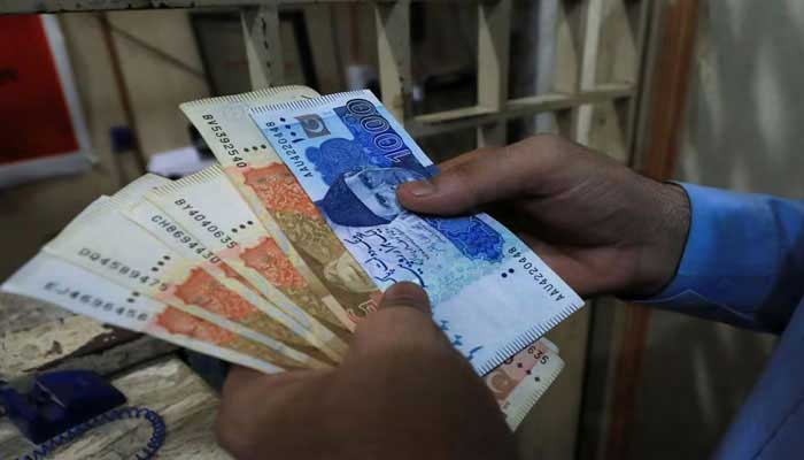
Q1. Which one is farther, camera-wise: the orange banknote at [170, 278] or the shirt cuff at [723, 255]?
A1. The shirt cuff.

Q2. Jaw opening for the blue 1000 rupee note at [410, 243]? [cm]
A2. Looks like 5.7cm.

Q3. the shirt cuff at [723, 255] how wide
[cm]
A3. Approximately 7.3cm.

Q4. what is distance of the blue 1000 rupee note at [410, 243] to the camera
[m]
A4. The depth is 0.258m.

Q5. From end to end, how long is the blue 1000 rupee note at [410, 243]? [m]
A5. Roughly 0.159m at its longest.

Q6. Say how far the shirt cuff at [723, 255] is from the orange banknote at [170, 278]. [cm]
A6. About 29.8cm apart.

